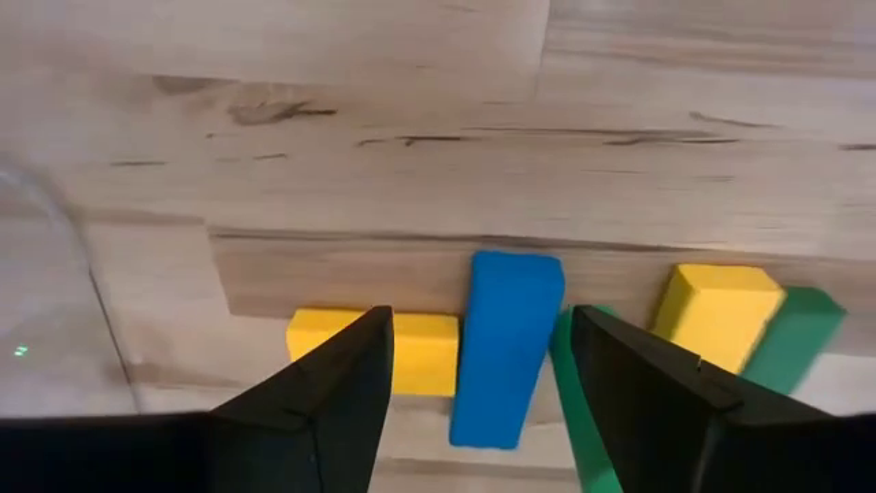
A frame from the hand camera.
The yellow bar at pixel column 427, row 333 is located 0.05 metres from the end effector's fingertips.
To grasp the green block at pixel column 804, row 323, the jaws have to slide right.
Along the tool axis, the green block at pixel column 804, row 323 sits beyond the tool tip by 0.03 metres.
